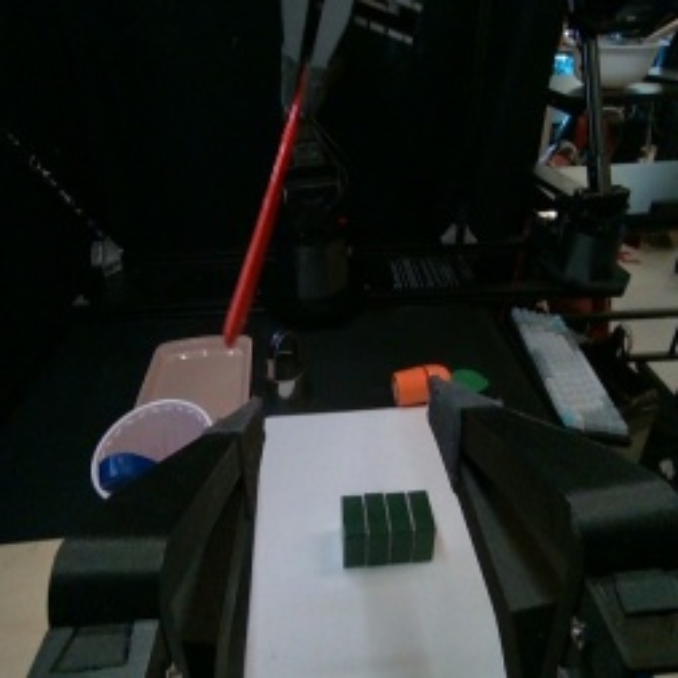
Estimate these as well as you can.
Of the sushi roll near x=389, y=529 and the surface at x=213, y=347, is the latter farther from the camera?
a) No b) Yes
b

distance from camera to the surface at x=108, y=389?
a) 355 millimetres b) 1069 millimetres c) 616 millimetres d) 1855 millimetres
c

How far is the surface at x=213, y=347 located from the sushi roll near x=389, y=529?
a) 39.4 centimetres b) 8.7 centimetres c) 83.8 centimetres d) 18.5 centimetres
a

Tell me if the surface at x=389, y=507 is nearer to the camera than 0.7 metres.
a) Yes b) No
a

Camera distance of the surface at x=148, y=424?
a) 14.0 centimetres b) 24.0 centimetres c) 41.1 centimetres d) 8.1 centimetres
c

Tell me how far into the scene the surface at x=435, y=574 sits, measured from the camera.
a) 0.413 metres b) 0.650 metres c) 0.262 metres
a

